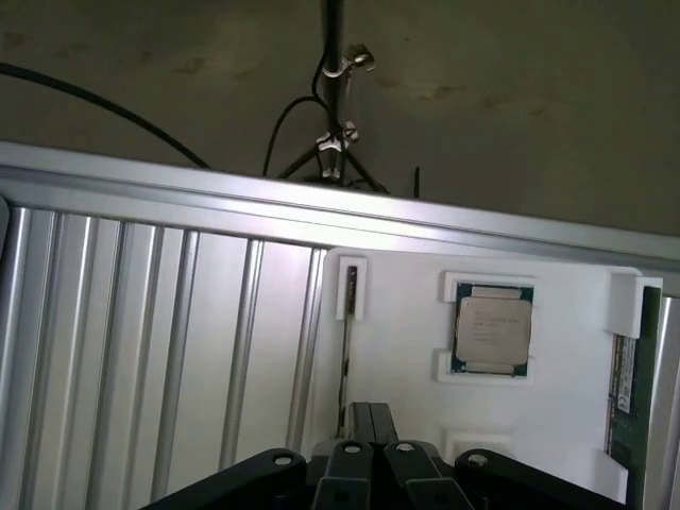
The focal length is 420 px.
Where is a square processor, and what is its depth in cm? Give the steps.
Pixel: (492, 332)
Endpoints: (489, 373), (495, 286)
Apparent span = √((495 − 489)² + (373 − 286)²) = 87 px
True span ≈ 5.1 cm
Distance = focal length × true span / apparent span = 420 × 5.1 / 87 = 24.6 cm
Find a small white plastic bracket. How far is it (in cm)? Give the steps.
Pixel: (629, 286)
Endpoints: (627, 335), (637, 276)
Apparent span = √((637 − 627)² + (335 − 276)²) = 60 px
True span ≈ 3.5 cm
Distance = focal length × true span / apparent span = 420 × 3.5 / 60 = 24.5 cm
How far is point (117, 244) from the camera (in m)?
0.255
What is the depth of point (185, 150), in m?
0.464
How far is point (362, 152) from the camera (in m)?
1.111
